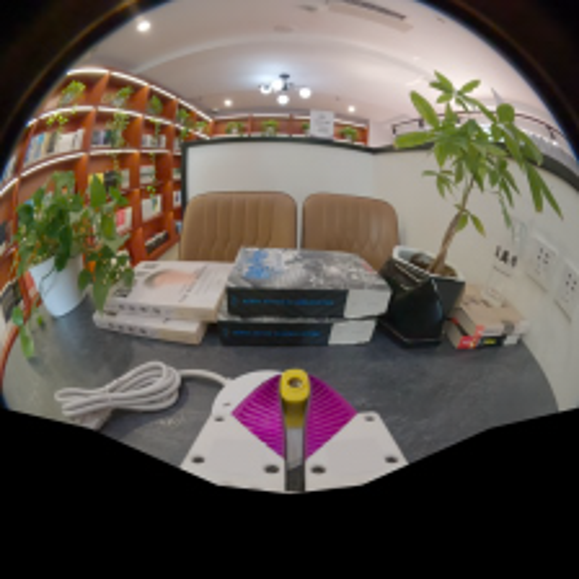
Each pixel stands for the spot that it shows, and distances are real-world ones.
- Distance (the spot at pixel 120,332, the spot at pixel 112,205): 21 cm
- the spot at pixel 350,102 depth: 253 cm
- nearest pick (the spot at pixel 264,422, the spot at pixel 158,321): the spot at pixel 264,422
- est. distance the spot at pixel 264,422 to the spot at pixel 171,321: 24 cm
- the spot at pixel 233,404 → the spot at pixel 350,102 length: 398 cm
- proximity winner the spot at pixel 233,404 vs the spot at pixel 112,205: the spot at pixel 233,404
